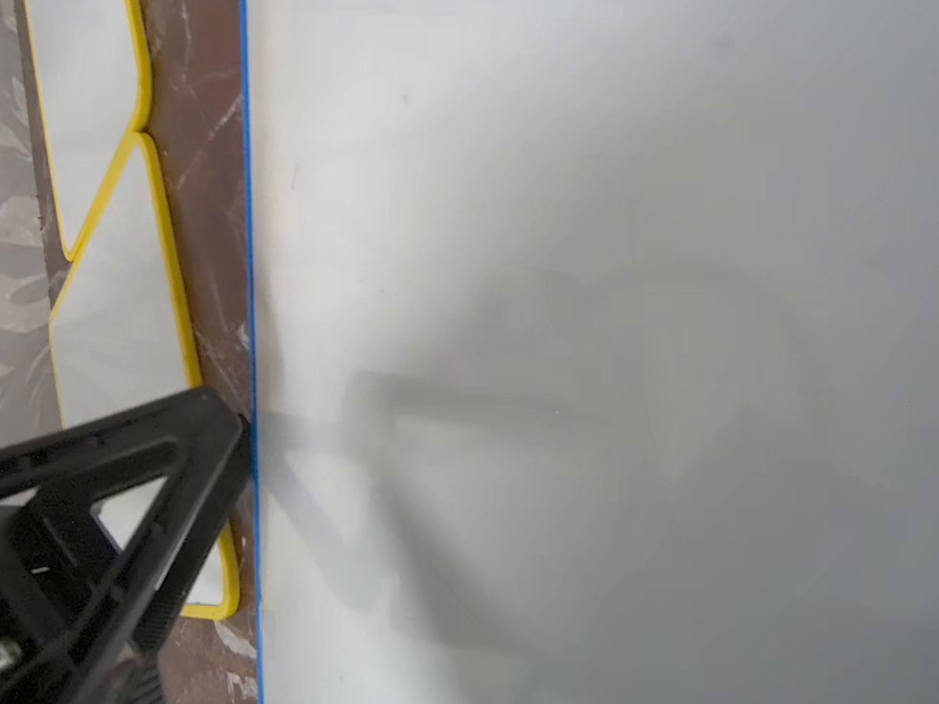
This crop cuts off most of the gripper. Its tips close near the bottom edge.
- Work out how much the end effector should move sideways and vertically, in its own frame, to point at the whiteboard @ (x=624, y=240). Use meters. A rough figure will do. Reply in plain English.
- Aligning the claw with the whiteboard @ (x=624, y=240) in the end effector's frame takes 0.04 meters right and 0.05 meters up.
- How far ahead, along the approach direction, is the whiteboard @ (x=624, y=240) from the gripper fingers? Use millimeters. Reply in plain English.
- Projected onto the approach axis, the distance from the fingertips to the whiteboard @ (x=624, y=240) comes to 41 millimeters.
